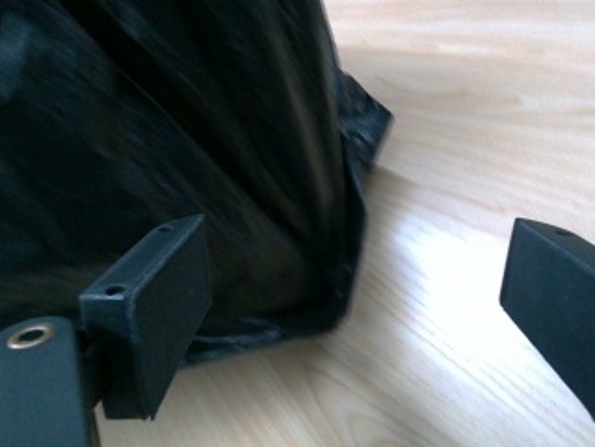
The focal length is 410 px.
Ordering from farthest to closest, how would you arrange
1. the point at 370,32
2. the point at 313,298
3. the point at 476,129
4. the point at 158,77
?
the point at 370,32, the point at 476,129, the point at 313,298, the point at 158,77

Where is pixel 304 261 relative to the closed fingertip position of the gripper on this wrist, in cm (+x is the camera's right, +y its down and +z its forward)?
(-1.1, 1.1, 7.5)

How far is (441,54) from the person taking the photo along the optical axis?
0.347m

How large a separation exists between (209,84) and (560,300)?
120 millimetres

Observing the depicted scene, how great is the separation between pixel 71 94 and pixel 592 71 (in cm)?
29.9

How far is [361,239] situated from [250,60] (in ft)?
0.366

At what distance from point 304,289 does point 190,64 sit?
109mm

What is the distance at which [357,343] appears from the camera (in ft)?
0.616

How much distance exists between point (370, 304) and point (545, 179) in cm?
11.6

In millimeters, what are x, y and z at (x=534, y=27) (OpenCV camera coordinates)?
(194, -160, 319)

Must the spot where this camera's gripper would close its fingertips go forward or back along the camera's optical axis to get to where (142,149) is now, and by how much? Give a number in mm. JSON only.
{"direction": "forward", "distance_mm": 24}

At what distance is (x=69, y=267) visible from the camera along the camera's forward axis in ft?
0.398

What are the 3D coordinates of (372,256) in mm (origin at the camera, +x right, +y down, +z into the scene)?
(42, 18, 220)

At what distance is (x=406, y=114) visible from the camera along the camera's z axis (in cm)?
30.3

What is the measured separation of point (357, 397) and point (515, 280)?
10.2cm

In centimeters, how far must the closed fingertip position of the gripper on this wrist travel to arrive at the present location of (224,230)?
6.1

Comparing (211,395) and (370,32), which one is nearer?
(211,395)

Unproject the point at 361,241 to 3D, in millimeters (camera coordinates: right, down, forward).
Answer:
(35, 9, 216)

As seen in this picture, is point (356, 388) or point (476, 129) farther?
point (476, 129)

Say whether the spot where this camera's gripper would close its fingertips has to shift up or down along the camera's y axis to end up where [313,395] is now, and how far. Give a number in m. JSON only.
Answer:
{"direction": "down", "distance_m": 0.070}

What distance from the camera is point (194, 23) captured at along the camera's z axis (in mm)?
130

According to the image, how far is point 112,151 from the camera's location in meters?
0.131

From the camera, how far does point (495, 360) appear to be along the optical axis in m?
0.158

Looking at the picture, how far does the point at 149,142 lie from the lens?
0.136 metres

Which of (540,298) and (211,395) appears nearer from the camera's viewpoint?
(540,298)

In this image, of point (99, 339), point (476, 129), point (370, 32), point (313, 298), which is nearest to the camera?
point (99, 339)

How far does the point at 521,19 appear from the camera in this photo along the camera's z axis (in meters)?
0.336
